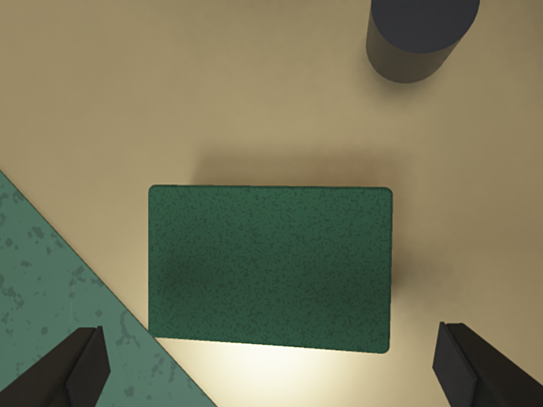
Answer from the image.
I want to know how far the cylinder at column 415, row 35 is from the camera. [inches] -> Roughly 5.6 in
Kindly provide the distance between the cylinder at column 415, row 35 and the sponge at column 271, row 265. [inches] -> Roughly 3.5 in
Checking: how far is pixel column 518, row 339 from my camera right now in inches? -> Roughly 7.0 in
Depth estimate for the sponge at column 271, row 265, please. [inches] -> Roughly 6.0 in
Say whether pixel column 472, row 169 is located less than 10 in from the camera that shot this. Answer yes or no. -> Yes
depth of pixel column 69, row 152
[inches] -> Roughly 8.2 in
Let me know whether pixel column 386, row 337 is farther from the camera than 4.1 in. Answer yes or no. -> Yes
Find the depth of pixel column 134, row 356. [inches] -> Roughly 8.1 in
